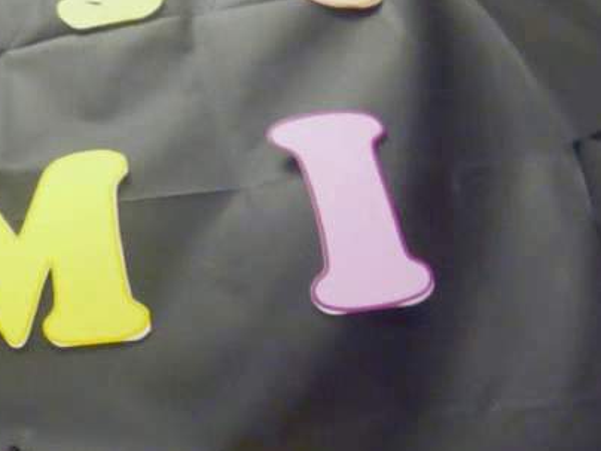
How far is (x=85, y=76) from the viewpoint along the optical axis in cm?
71.1

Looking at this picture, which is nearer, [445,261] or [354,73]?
[445,261]

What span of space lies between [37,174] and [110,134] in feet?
0.411

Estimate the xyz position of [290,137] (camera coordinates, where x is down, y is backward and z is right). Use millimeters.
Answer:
(-134, -675, -3)

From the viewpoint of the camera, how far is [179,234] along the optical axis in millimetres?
619

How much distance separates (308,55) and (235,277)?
42.2cm

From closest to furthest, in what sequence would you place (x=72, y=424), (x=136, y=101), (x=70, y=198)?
1. (x=72, y=424)
2. (x=70, y=198)
3. (x=136, y=101)

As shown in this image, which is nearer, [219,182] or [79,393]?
[79,393]

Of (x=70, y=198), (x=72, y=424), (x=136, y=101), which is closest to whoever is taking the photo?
(x=72, y=424)

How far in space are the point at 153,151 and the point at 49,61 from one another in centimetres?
28.0

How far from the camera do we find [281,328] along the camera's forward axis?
0.590 metres

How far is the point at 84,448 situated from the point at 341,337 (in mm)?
367

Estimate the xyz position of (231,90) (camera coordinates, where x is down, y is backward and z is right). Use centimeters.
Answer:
(-22.7, -71.5, -7.9)

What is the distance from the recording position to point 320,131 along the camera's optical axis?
0.679 m

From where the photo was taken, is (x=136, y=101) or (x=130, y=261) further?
(x=136, y=101)

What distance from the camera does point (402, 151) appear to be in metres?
0.684

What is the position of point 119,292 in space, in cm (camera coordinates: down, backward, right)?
(9.5, -58.4, -22.9)

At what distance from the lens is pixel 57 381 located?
1.752 feet

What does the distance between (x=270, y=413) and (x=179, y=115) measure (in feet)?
1.543

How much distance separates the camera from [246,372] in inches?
22.43

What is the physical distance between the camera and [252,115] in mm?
699

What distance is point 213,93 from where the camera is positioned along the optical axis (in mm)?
712

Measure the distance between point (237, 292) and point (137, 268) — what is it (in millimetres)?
131
